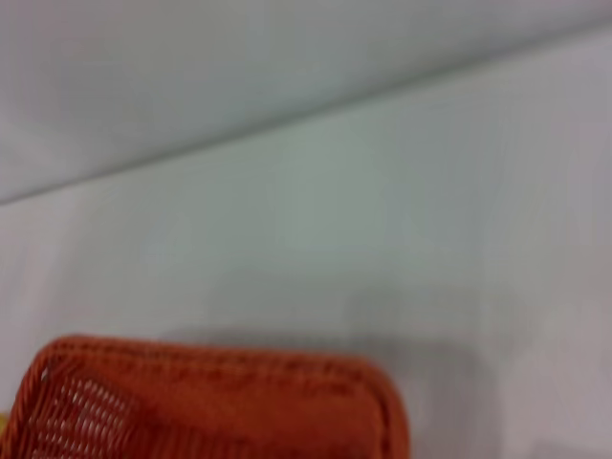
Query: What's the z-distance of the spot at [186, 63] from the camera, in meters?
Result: Approximately 0.442 meters.
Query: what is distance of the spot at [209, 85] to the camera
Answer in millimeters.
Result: Approximately 468 millimeters.
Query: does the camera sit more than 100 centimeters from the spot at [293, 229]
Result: No.
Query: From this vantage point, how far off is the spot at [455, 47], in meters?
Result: Approximately 0.422 meters.
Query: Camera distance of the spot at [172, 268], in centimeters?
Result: Approximately 52.0 centimeters.
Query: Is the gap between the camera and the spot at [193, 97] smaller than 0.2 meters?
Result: No.
